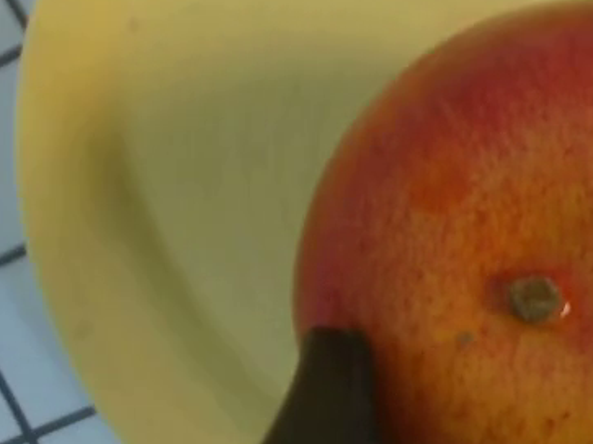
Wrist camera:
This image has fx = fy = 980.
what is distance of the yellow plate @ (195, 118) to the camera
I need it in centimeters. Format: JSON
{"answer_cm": 20.2}
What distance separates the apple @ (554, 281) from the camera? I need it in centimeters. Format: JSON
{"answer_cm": 9.7}
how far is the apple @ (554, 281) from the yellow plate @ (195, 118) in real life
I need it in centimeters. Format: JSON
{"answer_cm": 11.8}
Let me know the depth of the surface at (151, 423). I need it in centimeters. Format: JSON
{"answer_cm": 20.2}
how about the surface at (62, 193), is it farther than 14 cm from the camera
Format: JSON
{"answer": true}
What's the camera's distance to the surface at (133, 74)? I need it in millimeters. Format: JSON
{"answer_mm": 201}
